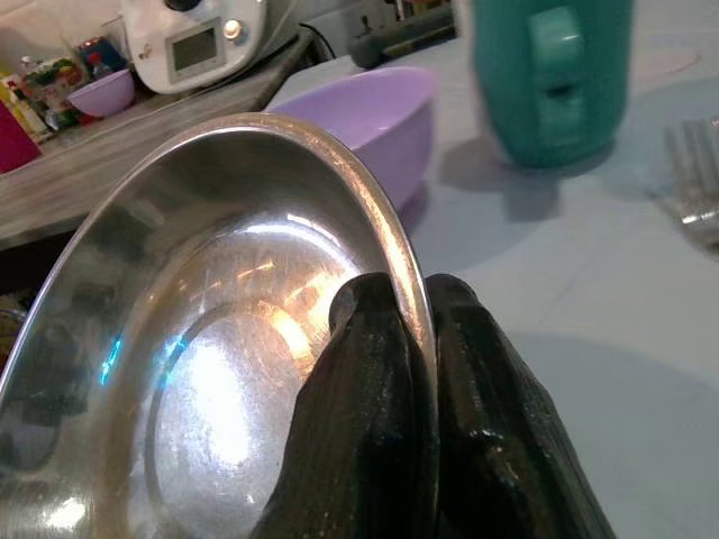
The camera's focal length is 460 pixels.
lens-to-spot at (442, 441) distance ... 6.4 centimeters
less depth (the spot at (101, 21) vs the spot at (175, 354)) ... the spot at (175, 354)
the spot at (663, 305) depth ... 15.6 centimeters
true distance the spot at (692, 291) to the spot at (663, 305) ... 1.2 centimeters
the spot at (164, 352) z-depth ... 16.4 centimeters
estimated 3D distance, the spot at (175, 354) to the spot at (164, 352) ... 0.6 centimeters
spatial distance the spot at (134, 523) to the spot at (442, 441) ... 12.9 centimeters
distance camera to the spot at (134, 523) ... 14.4 centimeters
